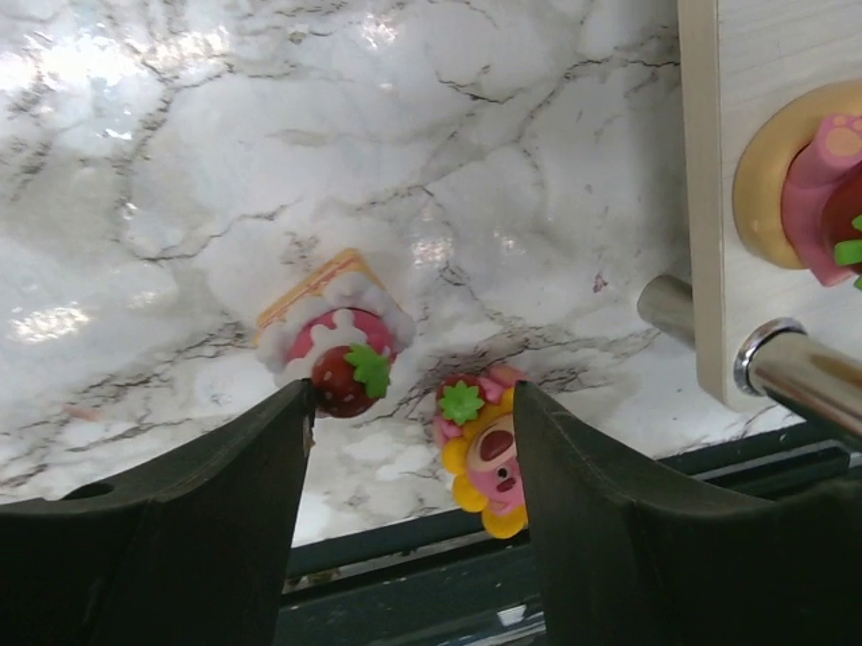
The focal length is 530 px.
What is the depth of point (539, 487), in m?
0.121
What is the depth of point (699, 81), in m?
0.152
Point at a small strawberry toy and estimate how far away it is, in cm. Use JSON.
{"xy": [474, 423], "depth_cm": 21.5}
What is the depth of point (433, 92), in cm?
19.1
